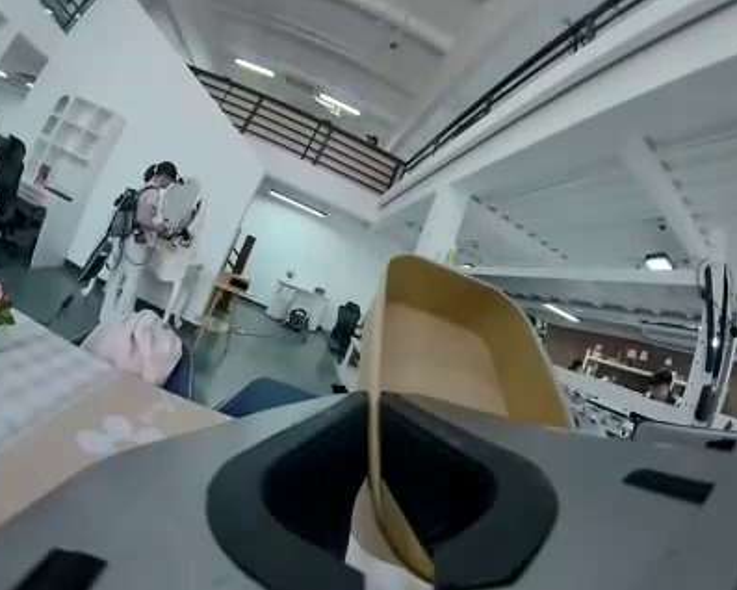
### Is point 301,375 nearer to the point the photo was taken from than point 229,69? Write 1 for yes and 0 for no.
1

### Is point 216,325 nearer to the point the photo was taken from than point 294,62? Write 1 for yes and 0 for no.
1

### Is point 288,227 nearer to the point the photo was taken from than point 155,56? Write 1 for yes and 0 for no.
0

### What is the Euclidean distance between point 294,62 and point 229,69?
approximately 176 cm

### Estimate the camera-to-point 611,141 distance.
approximately 109 cm

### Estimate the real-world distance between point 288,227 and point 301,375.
approximately 316 cm

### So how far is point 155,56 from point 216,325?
approximately 331 cm

